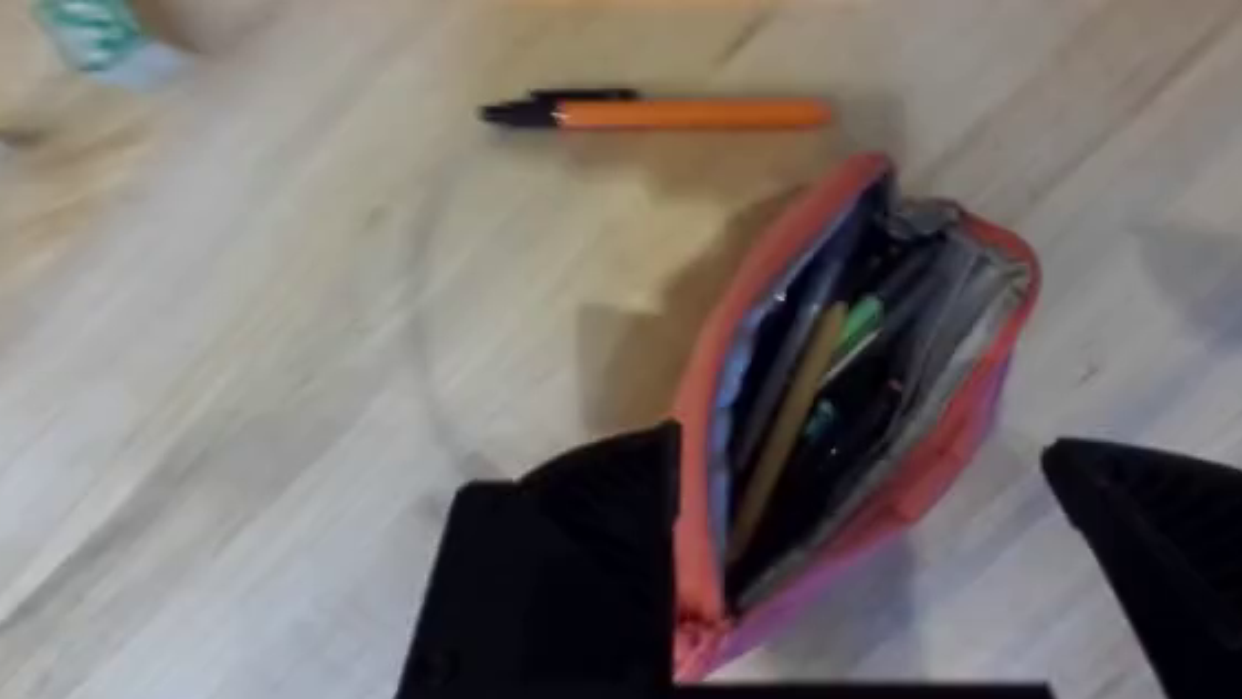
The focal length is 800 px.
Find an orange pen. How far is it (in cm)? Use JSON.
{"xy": [580, 109], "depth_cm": 30.2}
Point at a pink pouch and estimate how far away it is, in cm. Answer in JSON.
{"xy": [898, 487], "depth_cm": 27.7}
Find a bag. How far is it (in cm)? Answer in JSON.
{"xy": [858, 335], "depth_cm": 29.2}
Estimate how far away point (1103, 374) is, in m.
0.342
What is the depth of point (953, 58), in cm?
30.9
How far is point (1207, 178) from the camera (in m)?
0.323
